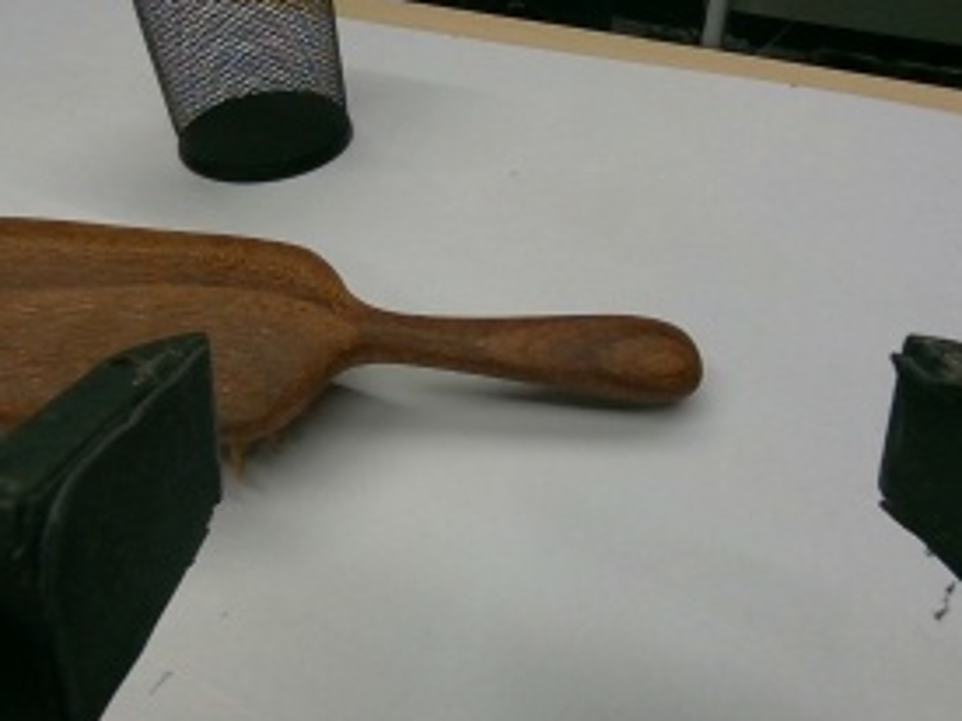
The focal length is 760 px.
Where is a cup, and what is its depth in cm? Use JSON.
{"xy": [239, 40], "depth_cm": 30.1}
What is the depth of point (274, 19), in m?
0.30
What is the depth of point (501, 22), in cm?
54.6
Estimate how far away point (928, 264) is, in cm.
28.9
